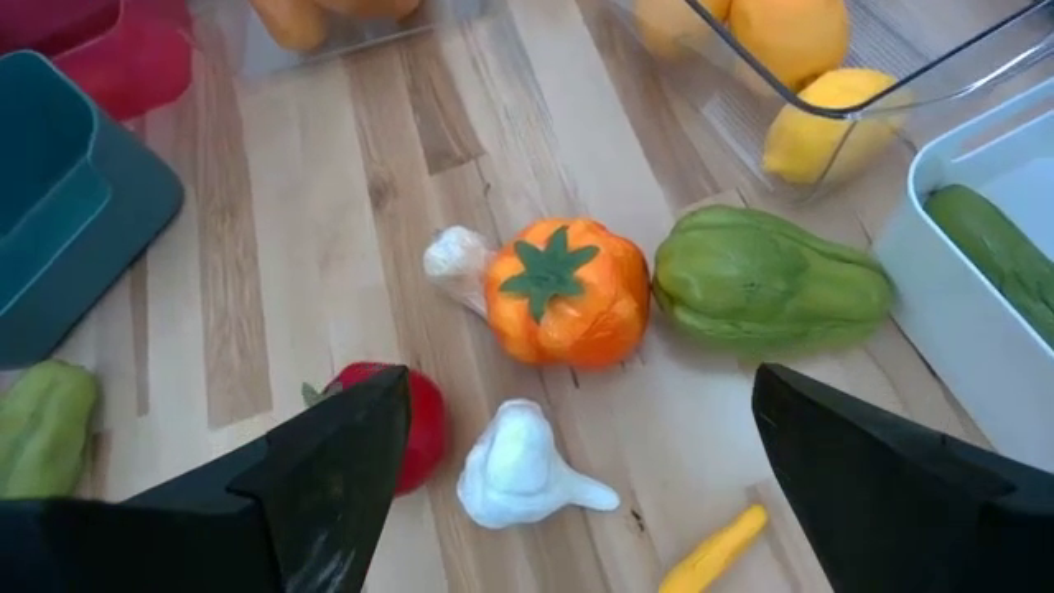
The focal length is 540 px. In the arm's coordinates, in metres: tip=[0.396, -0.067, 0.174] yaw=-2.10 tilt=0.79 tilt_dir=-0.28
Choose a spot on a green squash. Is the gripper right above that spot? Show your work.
Green squash: pixel (771, 282)
Spot straight below the gripper: (637, 472)
Gap right in the picture: about 0.064 m
Gap up in the picture: about 0.070 m
Picture right, in the arm's axes = (cos(yaw), sin(yaw)) = (cos(-2.10), sin(-2.10)) = (-0.505, -0.863)
Picture up, in the arm's axes = (-sin(yaw), cos(yaw)) = (0.863, -0.505)
Move = gap right * picture right + gap up * picture up = 0.064 * (-0.505, -0.863) + 0.070 * (0.863, -0.505) = (0.028, -0.091) m
New position = tip + move = (0.396, -0.067) + (0.028, -0.091) = (0.424, -0.158) m
Length of the move = sqrt(0.028^2 + (-0.091)^2) = 0.095 m
Lined up (within 0.02 m)? 0.095 >= 0.02, so no
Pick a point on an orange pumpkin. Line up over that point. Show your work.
Orange pumpkin: pixel (567, 295)
Spot straight below the gripper: (637, 472)
Gap right in the picture: about -0.022 m
Gap up in the picture: about 0.068 m
Picture right, in the arm's axes = (cos(yaw), sin(yaw)) = (cos(-2.10), sin(-2.10)) = (-0.505, -0.863)
Picture up, in the arm's axes = (-sin(yaw), cos(yaw)) = (0.863, -0.505)
Move = gap right * picture right + gap up * picture up = -0.022 * (-0.505, -0.863) + 0.068 * (0.863, -0.505) = (0.070, -0.015) m
New position = tip + move = (0.396, -0.067) + (0.070, -0.015) = (0.466, -0.082) m
Length of the move = sqrt(0.070^2 + (-0.015)^2) = 0.072 m
Lined up before moving (within 0.02 m)? 0.072 >= 0.02, so no
